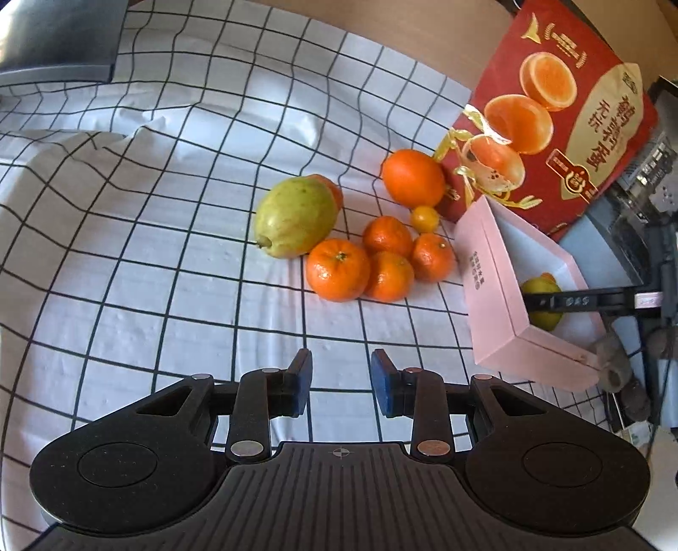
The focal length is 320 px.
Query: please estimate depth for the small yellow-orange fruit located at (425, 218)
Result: 335 millimeters.
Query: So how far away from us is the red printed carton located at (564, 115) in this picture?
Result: 267 millimeters.
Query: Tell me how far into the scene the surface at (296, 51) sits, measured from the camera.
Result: 298 millimeters.
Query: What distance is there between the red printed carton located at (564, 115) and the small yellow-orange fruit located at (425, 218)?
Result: 225 millimeters.
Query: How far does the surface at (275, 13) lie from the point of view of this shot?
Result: 258 millimeters.
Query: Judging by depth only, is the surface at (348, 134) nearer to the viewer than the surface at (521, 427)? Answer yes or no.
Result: No.
